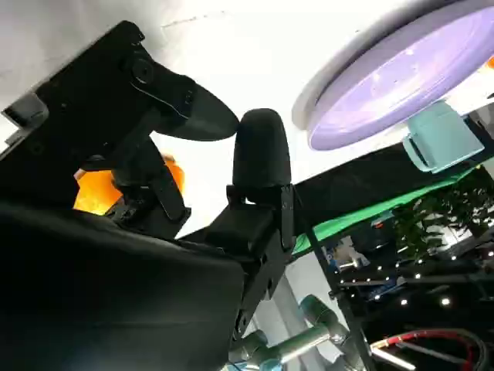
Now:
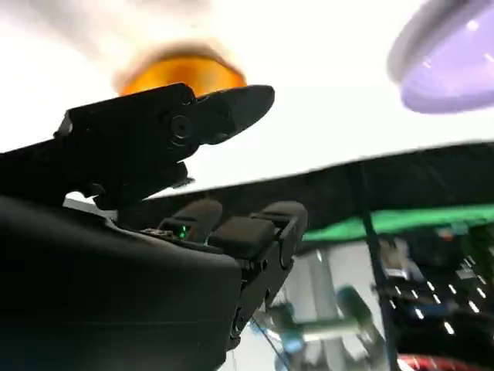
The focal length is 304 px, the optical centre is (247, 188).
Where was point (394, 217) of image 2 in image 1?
[333, 223]
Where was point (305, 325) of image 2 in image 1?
[280, 346]
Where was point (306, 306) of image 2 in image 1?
[277, 327]
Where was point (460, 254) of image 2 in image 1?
[395, 234]
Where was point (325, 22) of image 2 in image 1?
[234, 106]
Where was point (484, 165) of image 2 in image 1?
[390, 162]
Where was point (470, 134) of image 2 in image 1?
[372, 146]
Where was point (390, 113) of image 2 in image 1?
[305, 150]
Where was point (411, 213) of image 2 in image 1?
[345, 217]
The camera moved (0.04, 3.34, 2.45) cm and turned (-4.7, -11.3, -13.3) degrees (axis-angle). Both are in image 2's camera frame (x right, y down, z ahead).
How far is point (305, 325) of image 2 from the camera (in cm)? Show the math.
Same point in image 1: (280, 346)
Lens distortion: small
Without the rotation = (280, 346) rotated by (4.7, 11.3, 13.3) degrees = (305, 330)
Shift in y = 330 - 325 = 5 px, too small to triangulate
Depth by eye ≈ 123.0 cm
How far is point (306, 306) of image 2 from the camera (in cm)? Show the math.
Same point in image 1: (277, 327)
Lens distortion: small
Without the rotation = (277, 327) rotated by (4.7, 11.3, 13.3) degrees = (306, 311)
Shift in y = 311 - 306 = 5 px, too small to triangulate
Depth by eye ≈ 182.1 cm
